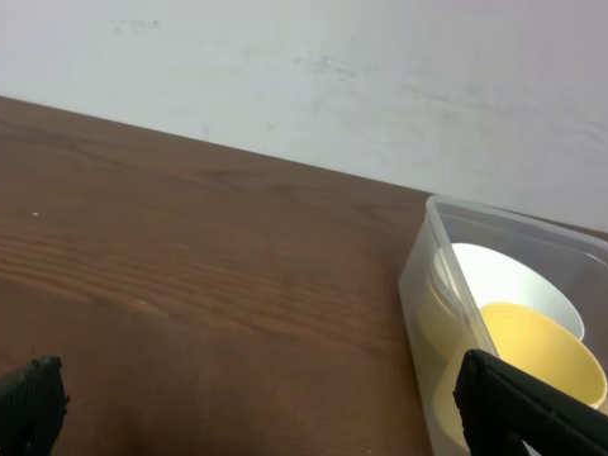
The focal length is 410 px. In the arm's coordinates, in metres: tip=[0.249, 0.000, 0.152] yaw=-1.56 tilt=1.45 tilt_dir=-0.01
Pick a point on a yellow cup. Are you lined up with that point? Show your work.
Yellow cup: pixel (537, 347)
Spot straight below the gripper: below the picture
Error right in the picture ≈ 0.213 m
Error up in the picture ≈ 0.122 m
Picture right, in the arm's axes = (cos(yaw), sin(yaw)) = (cos(-1.56), sin(-1.56)) = (0.011, -1.000)
Picture up, in the arm's axes = (-sin(yaw), cos(yaw)) = (1.000, 0.011)
Move = error right × picture right + error up × picture up = 0.213 × (0.011, -1.000) + 0.122 × (1.000, 0.011) = (0.124, -0.212) m
Target = tip + move = (0.249, 0.000) + (0.124, -0.212) = (0.373, -0.212) m
Distance to move = √(0.124² + (-0.212)²) = 0.246 m
Lined up (within 0.02 m)? 0.246 ≥ 0.02, so no
